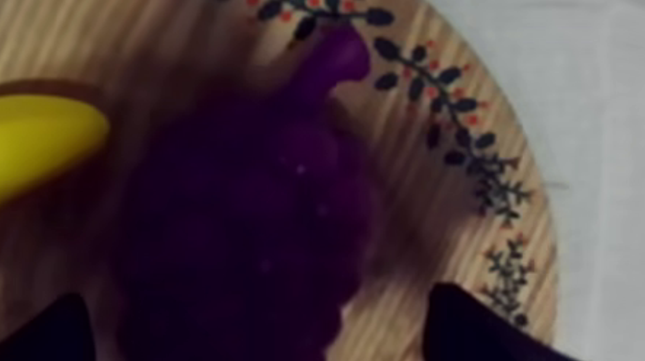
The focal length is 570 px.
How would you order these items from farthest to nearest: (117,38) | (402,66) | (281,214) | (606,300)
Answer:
(606,300) > (402,66) > (117,38) > (281,214)

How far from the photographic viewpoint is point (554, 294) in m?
0.192

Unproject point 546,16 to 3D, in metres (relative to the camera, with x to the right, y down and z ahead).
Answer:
(0.076, -0.055, 0.175)

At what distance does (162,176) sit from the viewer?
121 millimetres

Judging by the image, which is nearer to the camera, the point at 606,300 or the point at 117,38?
the point at 117,38

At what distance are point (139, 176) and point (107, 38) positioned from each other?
43mm

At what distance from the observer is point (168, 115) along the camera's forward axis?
0.149 meters

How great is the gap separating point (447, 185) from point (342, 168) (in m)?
0.061

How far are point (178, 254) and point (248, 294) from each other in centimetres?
1.8

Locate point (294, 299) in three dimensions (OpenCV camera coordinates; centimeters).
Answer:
(-0.6, 2.6, 12.4)

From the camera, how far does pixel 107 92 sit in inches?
5.64

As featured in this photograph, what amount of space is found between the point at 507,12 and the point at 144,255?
13.2cm

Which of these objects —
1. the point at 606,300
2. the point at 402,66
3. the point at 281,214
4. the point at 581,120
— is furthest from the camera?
the point at 606,300

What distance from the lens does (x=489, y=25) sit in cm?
17.1

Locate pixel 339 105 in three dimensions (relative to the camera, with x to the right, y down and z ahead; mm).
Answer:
(5, -21, 161)

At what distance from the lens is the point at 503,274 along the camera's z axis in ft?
0.609

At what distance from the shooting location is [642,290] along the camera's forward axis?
0.218 m

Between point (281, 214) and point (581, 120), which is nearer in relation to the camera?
point (281, 214)

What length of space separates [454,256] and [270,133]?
0.290ft

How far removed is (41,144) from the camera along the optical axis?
0.125 meters

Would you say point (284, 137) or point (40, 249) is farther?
point (40, 249)

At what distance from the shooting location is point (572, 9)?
0.581 ft

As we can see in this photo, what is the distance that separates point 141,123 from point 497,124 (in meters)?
0.107
